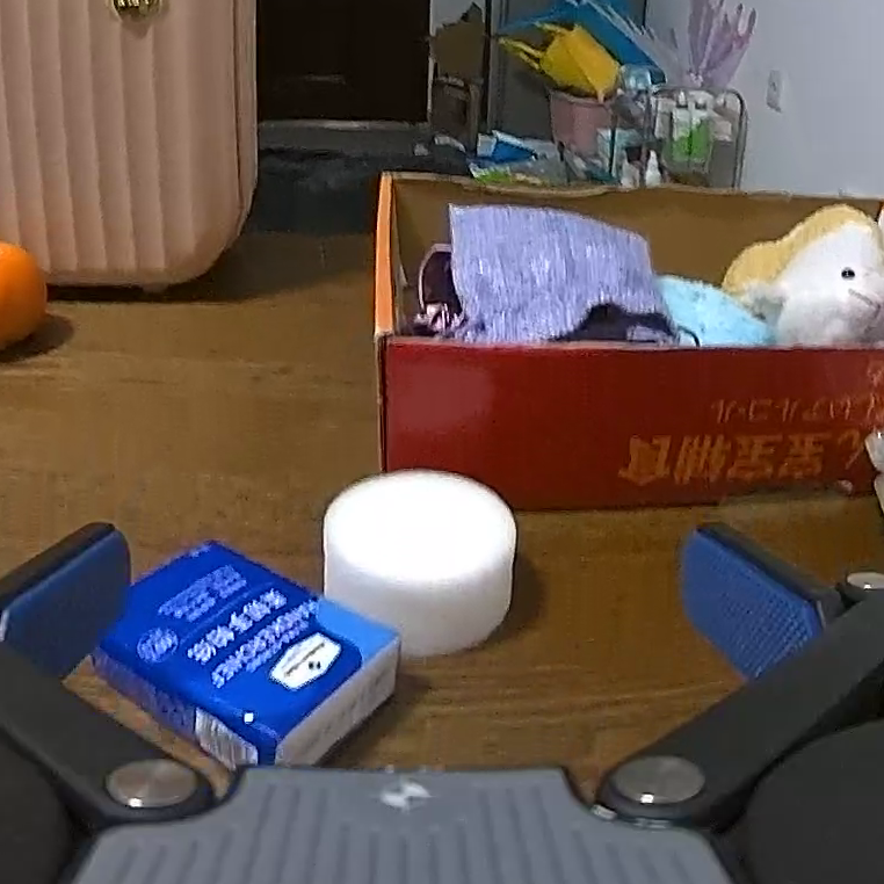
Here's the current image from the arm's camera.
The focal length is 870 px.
[request] For someone being photographed and looking back at this camera, is the pink ribbed suitcase at (29,58) on their left or right?
[reply] Right.
[request] If you pull the pink ribbed suitcase at (29,58) toward the centre of the photo, on which side of it are you, right or left?
[reply] Right.
